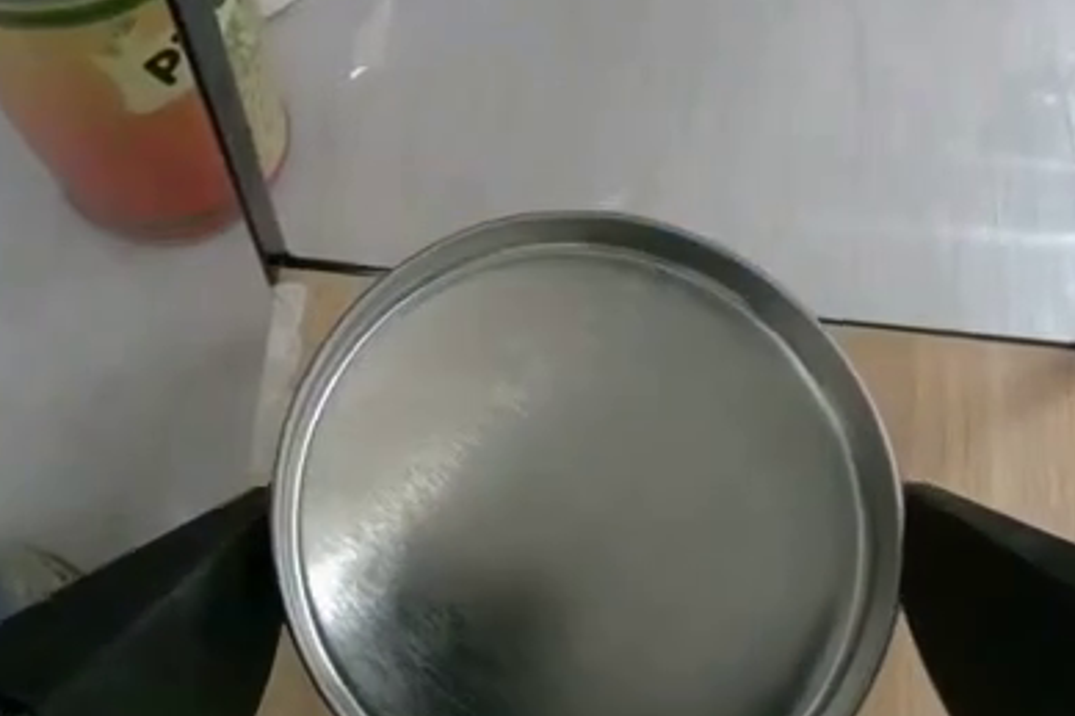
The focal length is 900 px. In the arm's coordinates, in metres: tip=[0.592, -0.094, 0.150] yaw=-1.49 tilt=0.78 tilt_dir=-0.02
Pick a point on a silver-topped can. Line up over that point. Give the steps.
Silver-topped can: pixel (584, 526)
Where the gripper would land: (611, 539)
Gap right in the picture ≈ -0.005 m
Gap up in the picture ≈ -0.001 m
Picture right, in the arm's axes = (cos(yaw), sin(yaw)) = (cos(-1.49), sin(-1.49)) = (0.081, -0.997)
Picture up, in the arm's axes = (-sin(yaw), cos(yaw)) = (0.997, 0.081)
Move = gap right × picture right + gap up × picture up = -0.005 × (0.081, -0.997) + (-0.001) × (0.997, 0.081) = (-0.001, 0.005) m
New position = tip + move = (0.592, -0.094) + (-0.001, 0.005) = (0.591, -0.089) m
Distance to move = √((-0.001)² + 0.005²) = 0.005 m
Lined up before moving (within 0.02 m)? 0.005 < 0.02, so yes
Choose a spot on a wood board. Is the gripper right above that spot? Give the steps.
Wood board: pixel (1007, 443)
Where the gripper would land: (611, 539)
Gap right in the picture ≈ 0.110 m
Gap up in the picture ≈ 0.046 m
Picture right, in the arm's axes = (cos(yaw), sin(yaw)) = (cos(-1.49), sin(-1.49)) = (0.081, -0.997)
Picture up, in the arm's axes = (-sin(yaw), cos(yaw)) = (0.997, 0.081)
Move = gap right × picture right + gap up × picture up = 0.110 × (0.081, -0.997) + 0.046 × (0.997, 0.081) = (0.055, -0.106) m
New position = tip + move = (0.592, -0.094) + (0.055, -0.106) = (0.647, -0.200) m
Distance to move = √(0.055² + (-0.106)²) = 0.119 m
Lined up (within 0.02 m)? 0.119 ≥ 0.02, so no
